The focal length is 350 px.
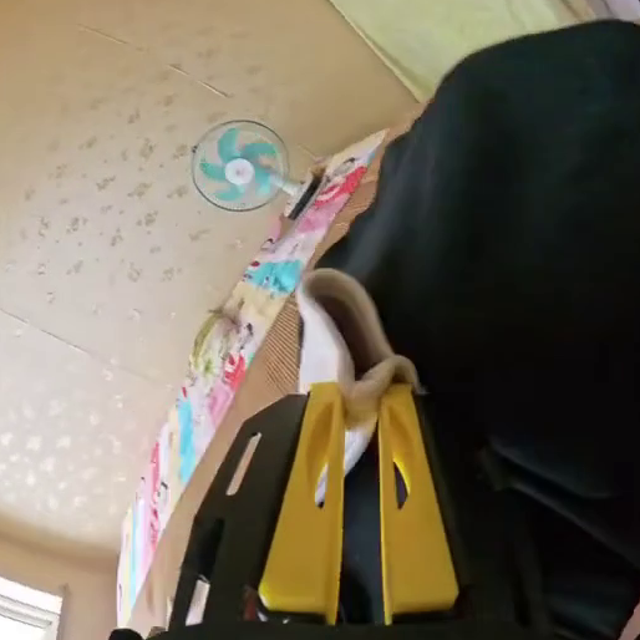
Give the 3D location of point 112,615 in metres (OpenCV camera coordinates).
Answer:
(-1.162, 1.448, 1.228)

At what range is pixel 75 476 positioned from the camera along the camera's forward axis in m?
1.429

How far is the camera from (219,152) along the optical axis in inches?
47.06

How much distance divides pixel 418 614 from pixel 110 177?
5.647 feet

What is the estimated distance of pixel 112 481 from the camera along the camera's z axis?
4.906 ft

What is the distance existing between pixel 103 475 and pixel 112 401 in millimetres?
410

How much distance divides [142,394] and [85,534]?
3.091 feet

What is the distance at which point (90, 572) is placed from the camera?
142.8 cm

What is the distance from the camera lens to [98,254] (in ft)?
4.475

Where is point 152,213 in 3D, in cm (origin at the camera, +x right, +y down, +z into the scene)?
(-70.9, -47.2, 141.0)

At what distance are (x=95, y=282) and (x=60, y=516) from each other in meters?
1.249

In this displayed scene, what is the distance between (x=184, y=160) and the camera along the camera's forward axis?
1415mm

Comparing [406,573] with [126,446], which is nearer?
[406,573]

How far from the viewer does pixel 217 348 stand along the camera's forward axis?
1179mm

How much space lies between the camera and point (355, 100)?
1.571 m

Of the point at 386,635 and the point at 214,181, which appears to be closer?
the point at 386,635

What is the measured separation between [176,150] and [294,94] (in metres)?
0.580

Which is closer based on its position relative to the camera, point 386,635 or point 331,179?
point 386,635

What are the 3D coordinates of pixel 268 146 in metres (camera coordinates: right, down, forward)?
(-0.188, -0.615, 1.186)

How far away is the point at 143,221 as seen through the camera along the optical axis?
1.405m

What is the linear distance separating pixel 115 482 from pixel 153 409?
47.5 centimetres
